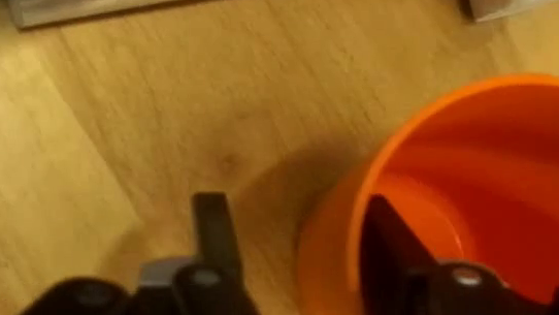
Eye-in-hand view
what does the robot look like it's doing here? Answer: It seems to be grasping or releasing an orange cup by its rim.
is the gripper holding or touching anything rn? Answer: Its jaws straddle the orange cup's rim
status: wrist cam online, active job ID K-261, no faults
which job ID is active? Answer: K-261
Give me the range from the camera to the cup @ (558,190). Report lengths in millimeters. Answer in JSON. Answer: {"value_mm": 219}
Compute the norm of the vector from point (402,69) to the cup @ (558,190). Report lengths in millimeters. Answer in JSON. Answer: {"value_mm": 67}
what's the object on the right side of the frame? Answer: an orange cup
